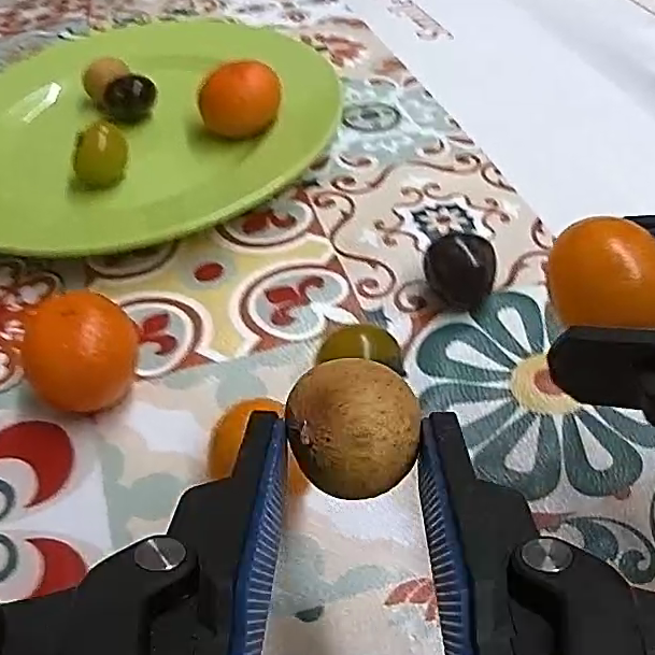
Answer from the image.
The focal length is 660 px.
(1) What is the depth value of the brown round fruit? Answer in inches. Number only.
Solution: 4.4
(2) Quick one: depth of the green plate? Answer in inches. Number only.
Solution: 10.1
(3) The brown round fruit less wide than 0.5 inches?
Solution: No
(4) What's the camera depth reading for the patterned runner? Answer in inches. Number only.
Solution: 9.8
